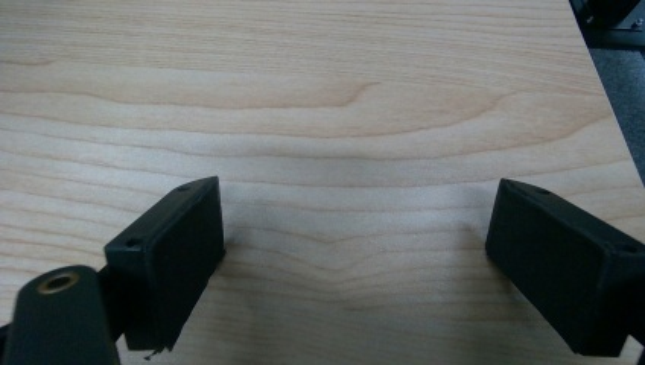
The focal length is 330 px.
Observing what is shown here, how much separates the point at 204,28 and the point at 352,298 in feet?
0.432

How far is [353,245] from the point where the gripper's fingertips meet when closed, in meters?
0.016

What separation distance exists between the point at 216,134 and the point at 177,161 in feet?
0.056

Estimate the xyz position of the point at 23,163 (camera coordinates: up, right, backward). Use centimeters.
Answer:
(0.7, -10.5, -11.6)

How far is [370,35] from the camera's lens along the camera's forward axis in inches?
5.77

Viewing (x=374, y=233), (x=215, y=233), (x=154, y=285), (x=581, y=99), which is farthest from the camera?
(x=581, y=99)

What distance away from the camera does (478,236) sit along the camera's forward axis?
0.104 m

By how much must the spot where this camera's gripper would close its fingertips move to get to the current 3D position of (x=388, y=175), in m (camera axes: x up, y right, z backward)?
(0.009, 0.014, -0.002)

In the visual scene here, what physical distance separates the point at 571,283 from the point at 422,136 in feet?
0.227

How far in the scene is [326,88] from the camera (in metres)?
0.132

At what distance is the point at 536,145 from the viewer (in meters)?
0.120

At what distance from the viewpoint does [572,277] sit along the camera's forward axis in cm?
6.4

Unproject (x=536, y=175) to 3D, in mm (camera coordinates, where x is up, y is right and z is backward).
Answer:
(2, 74, -114)

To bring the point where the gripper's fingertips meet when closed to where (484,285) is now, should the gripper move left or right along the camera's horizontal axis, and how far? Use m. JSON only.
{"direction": "right", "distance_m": 0.039}

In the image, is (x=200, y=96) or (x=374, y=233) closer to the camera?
(x=374, y=233)

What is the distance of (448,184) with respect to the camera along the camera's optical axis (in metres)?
0.112

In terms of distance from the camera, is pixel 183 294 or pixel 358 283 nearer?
pixel 183 294

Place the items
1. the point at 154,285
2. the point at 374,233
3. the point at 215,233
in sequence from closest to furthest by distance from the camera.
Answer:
the point at 154,285 → the point at 215,233 → the point at 374,233

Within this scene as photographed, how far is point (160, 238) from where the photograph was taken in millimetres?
62

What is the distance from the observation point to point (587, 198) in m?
0.110

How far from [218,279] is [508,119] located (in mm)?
118

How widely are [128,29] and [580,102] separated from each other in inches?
7.63

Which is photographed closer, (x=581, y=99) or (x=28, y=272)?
(x=28, y=272)

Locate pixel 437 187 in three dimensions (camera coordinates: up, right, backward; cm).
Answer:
(-0.2, 3.9, -11.2)

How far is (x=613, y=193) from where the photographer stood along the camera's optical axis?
0.364 feet

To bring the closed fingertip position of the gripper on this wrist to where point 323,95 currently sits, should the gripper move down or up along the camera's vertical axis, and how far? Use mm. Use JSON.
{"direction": "up", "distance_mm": 41}

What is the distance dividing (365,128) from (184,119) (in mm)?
68
